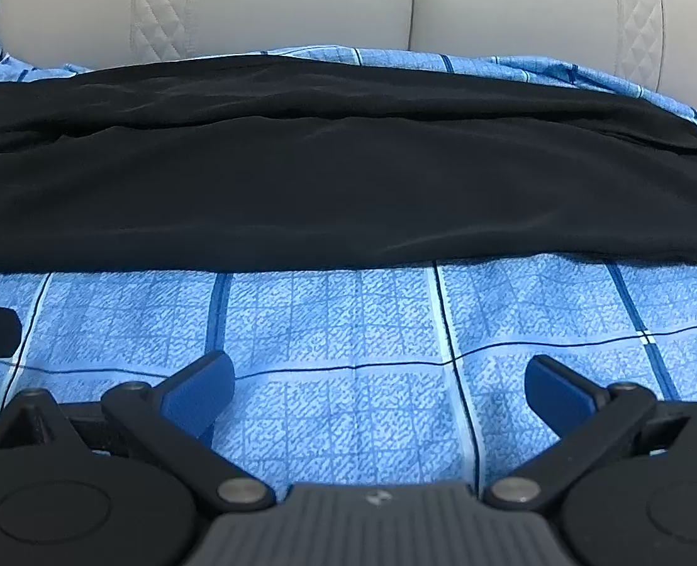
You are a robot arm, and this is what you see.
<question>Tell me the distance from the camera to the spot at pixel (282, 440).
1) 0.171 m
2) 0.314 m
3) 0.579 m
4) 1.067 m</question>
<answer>1)</answer>
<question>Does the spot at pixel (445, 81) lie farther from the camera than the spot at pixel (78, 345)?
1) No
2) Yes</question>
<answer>2)</answer>
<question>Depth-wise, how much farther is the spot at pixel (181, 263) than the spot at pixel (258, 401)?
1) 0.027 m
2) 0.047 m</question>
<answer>2)</answer>
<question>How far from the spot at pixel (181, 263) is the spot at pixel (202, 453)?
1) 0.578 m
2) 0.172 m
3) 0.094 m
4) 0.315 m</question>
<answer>2)</answer>
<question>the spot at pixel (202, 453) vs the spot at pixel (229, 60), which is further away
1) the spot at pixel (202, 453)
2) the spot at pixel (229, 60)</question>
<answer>2)</answer>
